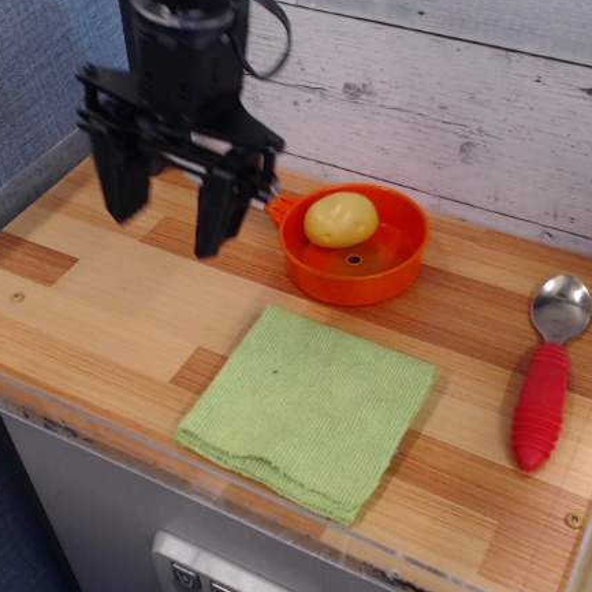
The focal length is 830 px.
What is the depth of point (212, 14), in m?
0.331
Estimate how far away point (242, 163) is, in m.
0.360
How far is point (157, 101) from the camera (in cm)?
35.4
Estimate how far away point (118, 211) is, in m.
0.400
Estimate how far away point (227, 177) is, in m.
0.357
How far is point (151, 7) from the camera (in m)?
0.327
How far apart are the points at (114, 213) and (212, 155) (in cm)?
6.3
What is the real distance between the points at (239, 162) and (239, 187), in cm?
1.3
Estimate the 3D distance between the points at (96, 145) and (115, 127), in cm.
1.2
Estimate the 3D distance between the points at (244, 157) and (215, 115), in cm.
2.3
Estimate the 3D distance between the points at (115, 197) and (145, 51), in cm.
7.8
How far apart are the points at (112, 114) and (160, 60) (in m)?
0.046
